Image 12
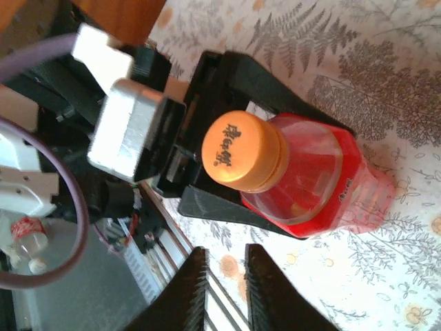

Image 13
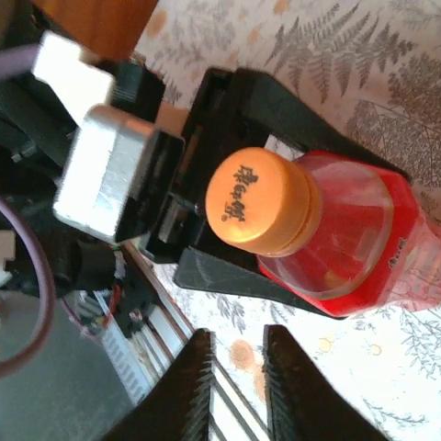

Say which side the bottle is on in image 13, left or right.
right
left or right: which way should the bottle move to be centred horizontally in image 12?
left
